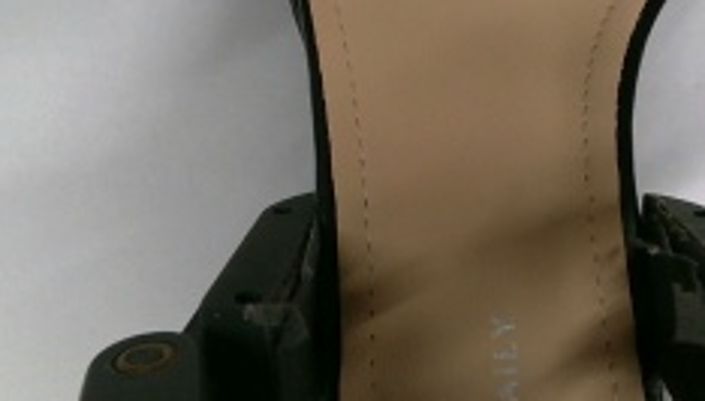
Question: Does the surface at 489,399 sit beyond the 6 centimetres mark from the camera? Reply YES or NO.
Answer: YES

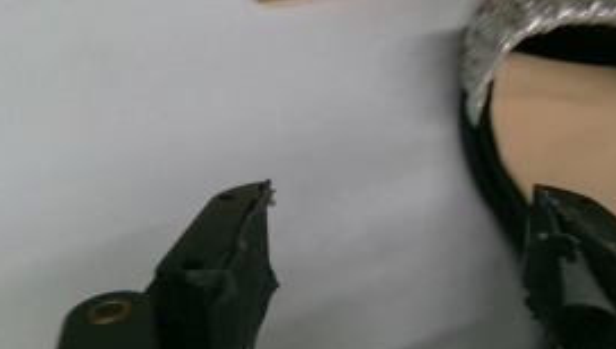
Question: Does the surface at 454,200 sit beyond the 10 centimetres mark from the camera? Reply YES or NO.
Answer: YES

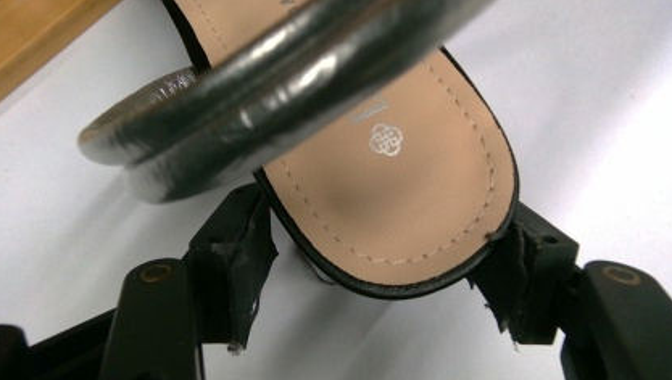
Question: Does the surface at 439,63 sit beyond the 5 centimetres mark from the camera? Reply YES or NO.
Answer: YES

